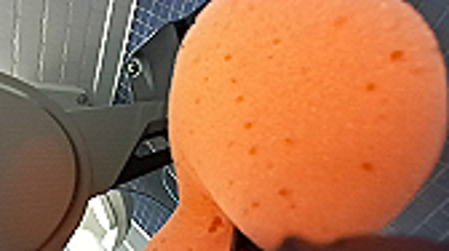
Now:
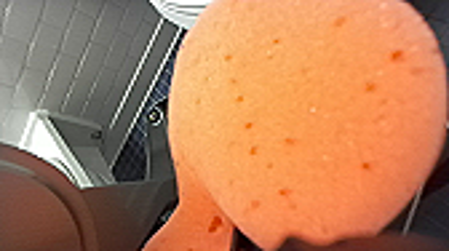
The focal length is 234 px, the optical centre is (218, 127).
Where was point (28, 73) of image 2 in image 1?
out of view
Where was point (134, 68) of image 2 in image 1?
[103, 20]
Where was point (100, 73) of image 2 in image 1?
[68, 33]
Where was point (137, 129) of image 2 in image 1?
[121, 87]
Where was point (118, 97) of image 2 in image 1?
[94, 54]
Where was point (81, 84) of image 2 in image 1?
[51, 46]
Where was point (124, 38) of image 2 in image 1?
out of view
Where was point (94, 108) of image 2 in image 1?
[73, 71]
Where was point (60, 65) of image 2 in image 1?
[22, 31]
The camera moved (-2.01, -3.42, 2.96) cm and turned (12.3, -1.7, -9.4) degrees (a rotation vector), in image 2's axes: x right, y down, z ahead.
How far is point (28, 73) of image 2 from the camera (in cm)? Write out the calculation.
Match in image 1: out of view, so can't triangulate
Estimated depth ≈ 92.2 cm
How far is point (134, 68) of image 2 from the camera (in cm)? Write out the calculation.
Match in image 1: (103, 20)
Lens distortion: small
Without the rotation = (103, 20) rotated by (-12.3, 1.7, 9.4) degrees = (133, 62)
Disparity in y = 62 - 68 = -6 px, too small to triangulate
Estimated depth ≈ 120.7 cm
